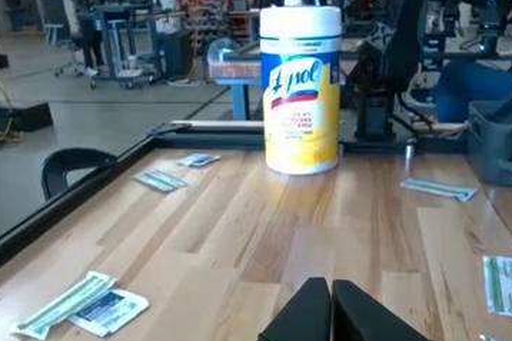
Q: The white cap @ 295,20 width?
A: 4.7 cm
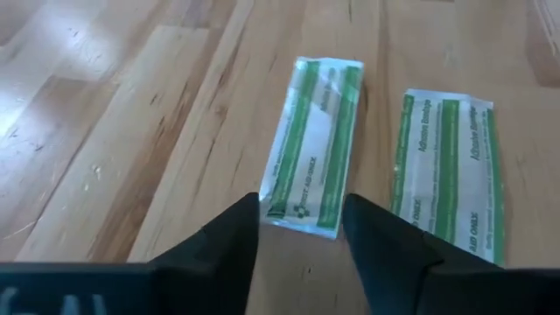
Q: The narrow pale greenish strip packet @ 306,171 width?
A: 2.8 cm
